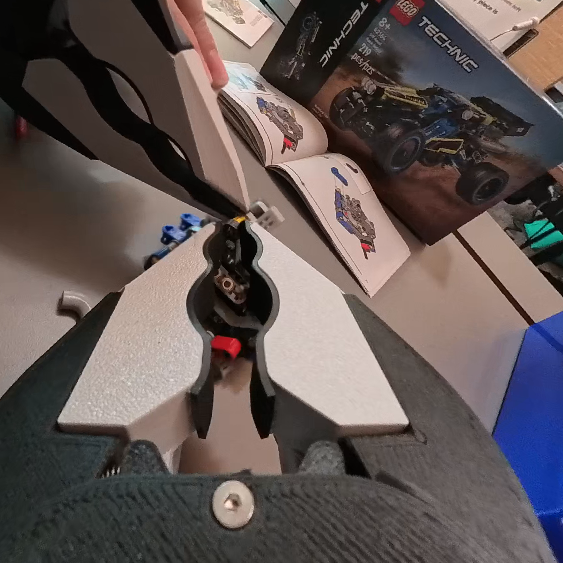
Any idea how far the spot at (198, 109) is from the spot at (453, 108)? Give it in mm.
272 mm.
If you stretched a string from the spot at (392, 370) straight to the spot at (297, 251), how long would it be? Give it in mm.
186 mm.
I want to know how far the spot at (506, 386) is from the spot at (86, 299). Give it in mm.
339 mm.
